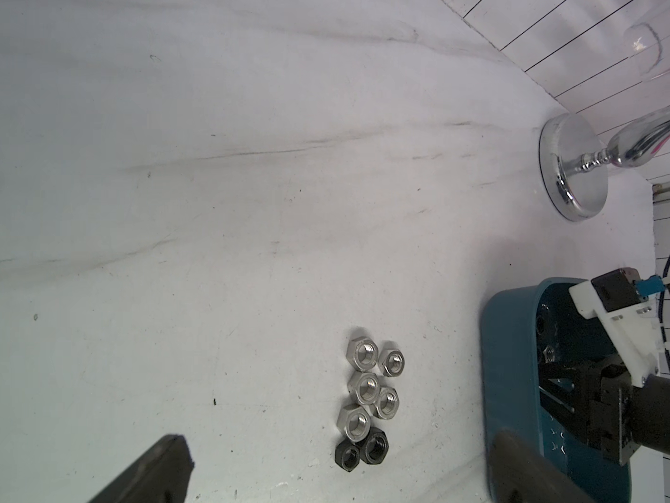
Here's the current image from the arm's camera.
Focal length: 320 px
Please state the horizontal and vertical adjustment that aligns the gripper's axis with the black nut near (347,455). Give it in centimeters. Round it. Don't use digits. right by two centimetres and down by sixteen centimetres
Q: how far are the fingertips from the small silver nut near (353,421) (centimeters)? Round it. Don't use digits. nineteen centimetres
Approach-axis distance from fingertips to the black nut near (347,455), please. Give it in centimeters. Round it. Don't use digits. ten centimetres
